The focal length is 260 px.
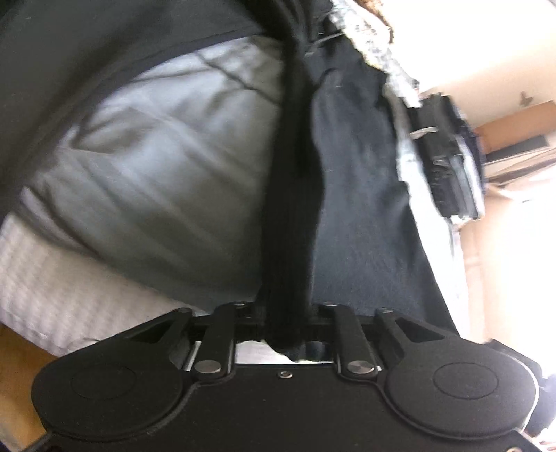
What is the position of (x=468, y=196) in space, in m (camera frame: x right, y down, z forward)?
(0.555, -0.096, 0.636)

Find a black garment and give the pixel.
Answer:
(358, 194)

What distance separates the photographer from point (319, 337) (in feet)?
0.311

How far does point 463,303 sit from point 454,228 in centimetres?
26.6

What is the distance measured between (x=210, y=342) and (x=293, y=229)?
8.7 cm

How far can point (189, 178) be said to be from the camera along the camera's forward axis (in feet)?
0.464

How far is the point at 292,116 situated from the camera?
208 mm

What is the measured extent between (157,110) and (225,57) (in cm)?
10.3

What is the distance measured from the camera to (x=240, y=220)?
0.520ft

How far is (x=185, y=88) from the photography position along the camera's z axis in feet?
0.507

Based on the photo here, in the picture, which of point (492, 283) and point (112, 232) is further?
point (492, 283)

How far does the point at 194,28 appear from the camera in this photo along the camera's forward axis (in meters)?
0.168

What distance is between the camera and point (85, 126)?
0.100 metres

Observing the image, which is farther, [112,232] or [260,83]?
[260,83]

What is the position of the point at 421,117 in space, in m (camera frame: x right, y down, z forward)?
(0.441, -0.359, 0.700)

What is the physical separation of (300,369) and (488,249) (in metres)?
1.733

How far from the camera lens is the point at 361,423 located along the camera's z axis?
0.042 metres

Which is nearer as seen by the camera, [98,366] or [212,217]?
[98,366]
